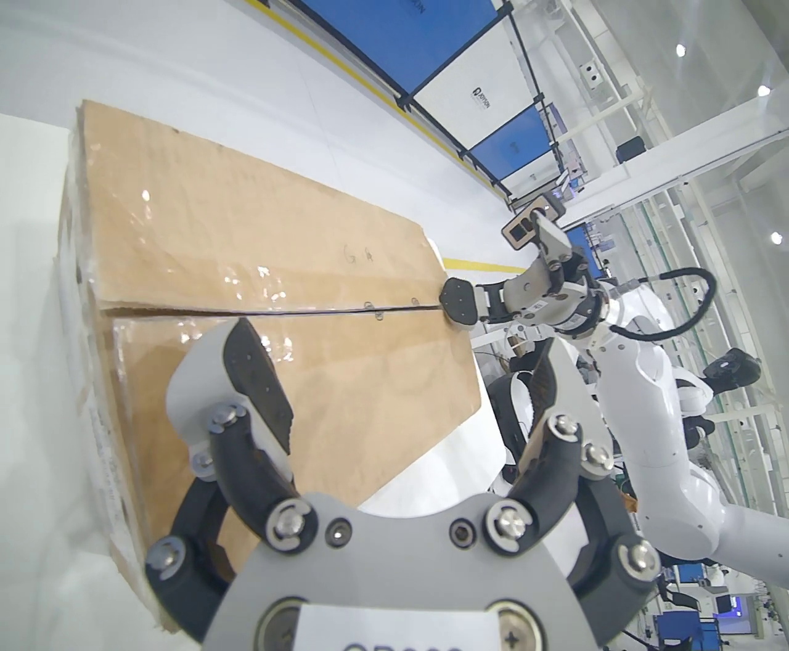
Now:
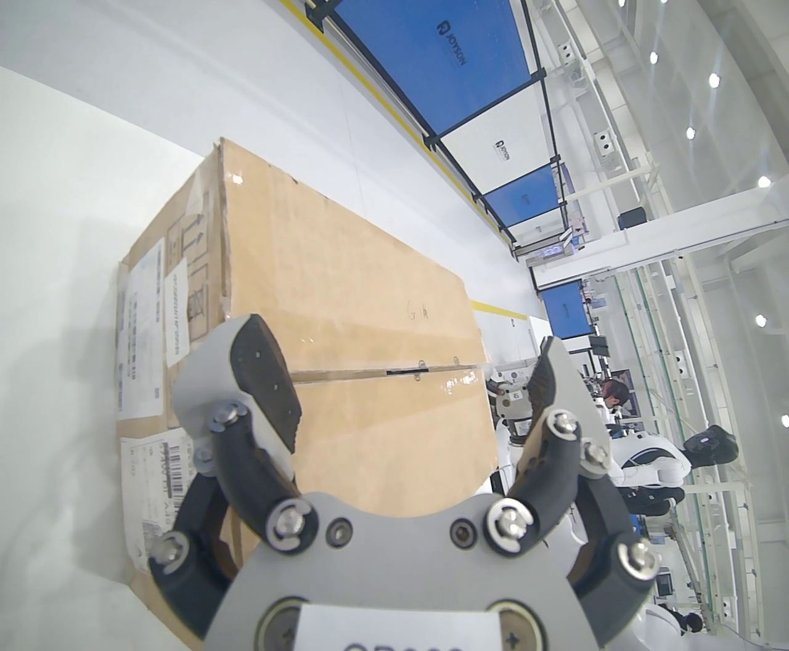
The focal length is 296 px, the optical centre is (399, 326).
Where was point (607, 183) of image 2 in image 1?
[600, 116]
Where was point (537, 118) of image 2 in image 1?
[513, 58]
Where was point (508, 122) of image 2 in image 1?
[481, 66]
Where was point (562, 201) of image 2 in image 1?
[553, 142]
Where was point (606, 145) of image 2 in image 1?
[594, 77]
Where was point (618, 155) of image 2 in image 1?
[608, 85]
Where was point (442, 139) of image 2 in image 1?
[416, 97]
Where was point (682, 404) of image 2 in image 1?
[703, 335]
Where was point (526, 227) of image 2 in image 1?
[519, 177]
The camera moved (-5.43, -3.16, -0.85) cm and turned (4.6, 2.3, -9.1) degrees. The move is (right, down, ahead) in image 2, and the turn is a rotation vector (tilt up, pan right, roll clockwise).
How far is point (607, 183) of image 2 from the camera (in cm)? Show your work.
Same point in image 1: (600, 116)
Lens distortion: too large to triangulate
Depth ~ 557.5 cm
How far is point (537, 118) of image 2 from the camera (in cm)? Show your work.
Same point in image 1: (513, 58)
Lens distortion: too large to triangulate
Depth ~ 264.1 cm
